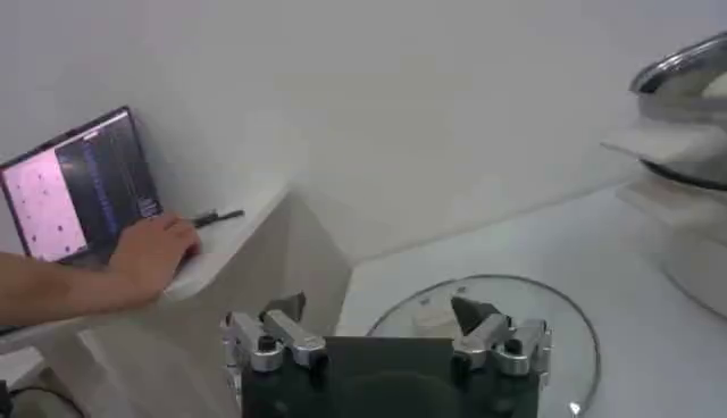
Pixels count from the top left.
Operator: Checking: how far is the surface at 234,102 from my camera right now?
Robot: 69.1 centimetres
Operator: Which has the larger distance to the camera, the surface at 186,277 or the surface at 703,395?
Robot: the surface at 186,277
Operator: The surface at 649,119 or the surface at 684,39, farther from camera?
Robot: the surface at 684,39
Operator: What's the distance from my viewpoint to the surface at 527,242?
Robot: 59.8 centimetres
Operator: Camera-to-surface at 41,117 range?
Robot: 76.1 centimetres
